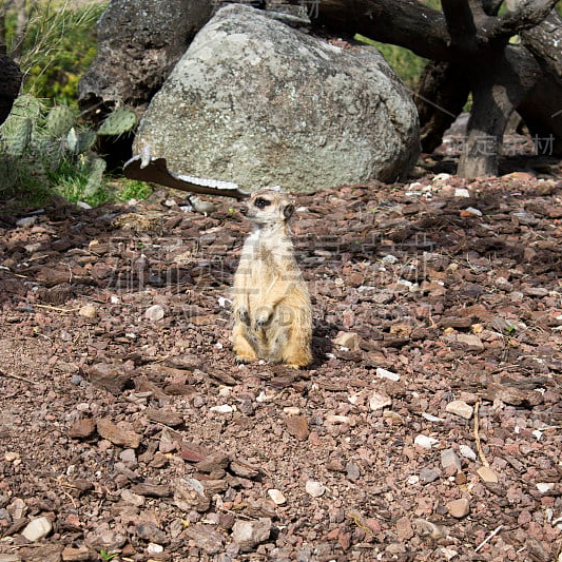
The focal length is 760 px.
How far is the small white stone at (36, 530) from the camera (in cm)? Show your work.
Edges: (26, 540), (48, 518)
True span ≈ 10.7 cm
Span in pixels = √((48 − 26)² + (540 − 518)²) = 31 px
Distance = focal length × true span ÷ span in pixels = 760 × 10.7 ÷ 31 = 262.3 cm
